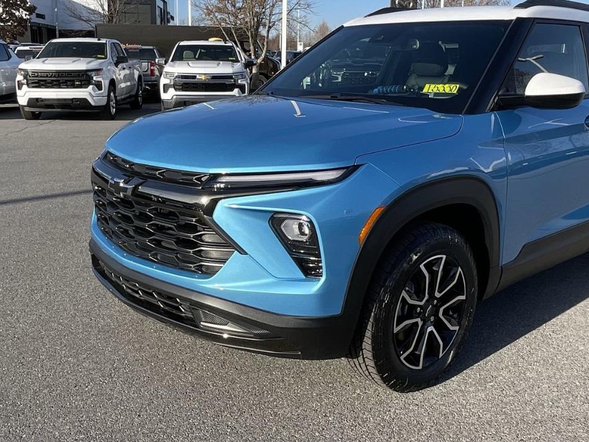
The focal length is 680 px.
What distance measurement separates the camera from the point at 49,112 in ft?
60.5

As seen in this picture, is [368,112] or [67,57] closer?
[368,112]

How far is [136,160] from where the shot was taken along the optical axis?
9.87ft

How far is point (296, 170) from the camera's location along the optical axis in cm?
265

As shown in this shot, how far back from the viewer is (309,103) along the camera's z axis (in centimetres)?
361

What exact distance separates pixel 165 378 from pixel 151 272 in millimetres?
625

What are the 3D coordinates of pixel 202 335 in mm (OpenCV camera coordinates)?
(-380, 472, 2829)

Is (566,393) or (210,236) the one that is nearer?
(210,236)

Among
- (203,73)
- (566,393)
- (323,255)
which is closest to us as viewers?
(323,255)

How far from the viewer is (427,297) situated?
3091 millimetres

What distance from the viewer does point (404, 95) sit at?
11.9 feet

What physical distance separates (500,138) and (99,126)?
12.9 metres

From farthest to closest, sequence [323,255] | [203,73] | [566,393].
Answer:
1. [203,73]
2. [566,393]
3. [323,255]

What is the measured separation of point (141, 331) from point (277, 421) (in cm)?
117

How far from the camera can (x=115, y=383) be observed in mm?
3238

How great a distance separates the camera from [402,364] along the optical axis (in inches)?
121

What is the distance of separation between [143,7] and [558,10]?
199ft

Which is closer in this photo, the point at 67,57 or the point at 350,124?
the point at 350,124

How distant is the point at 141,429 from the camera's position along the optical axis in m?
2.85

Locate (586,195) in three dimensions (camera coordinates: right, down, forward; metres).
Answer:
(1.71, -0.15, 3.98)

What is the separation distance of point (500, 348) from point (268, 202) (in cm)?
180

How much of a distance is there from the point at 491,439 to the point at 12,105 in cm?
2087

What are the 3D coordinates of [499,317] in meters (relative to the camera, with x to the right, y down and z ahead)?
(1.24, 0.58, 4.14)
